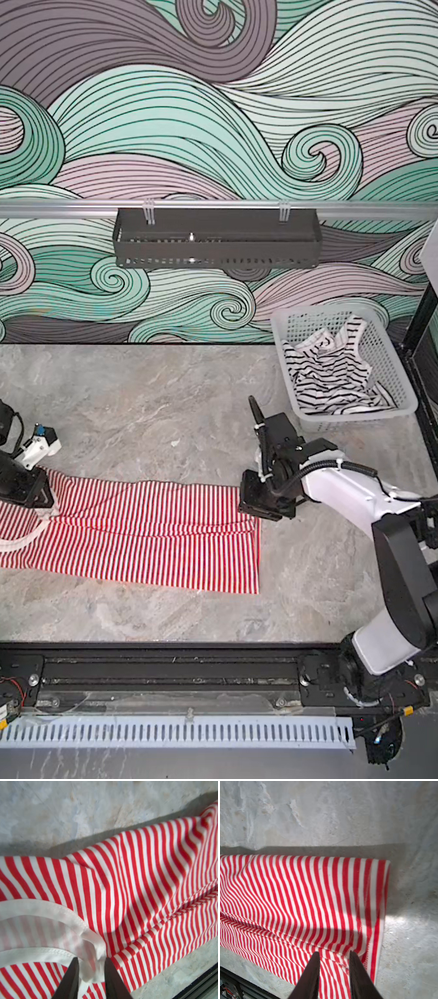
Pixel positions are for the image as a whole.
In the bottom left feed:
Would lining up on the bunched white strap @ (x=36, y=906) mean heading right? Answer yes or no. No
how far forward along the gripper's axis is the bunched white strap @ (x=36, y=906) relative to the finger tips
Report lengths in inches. 0.8 in
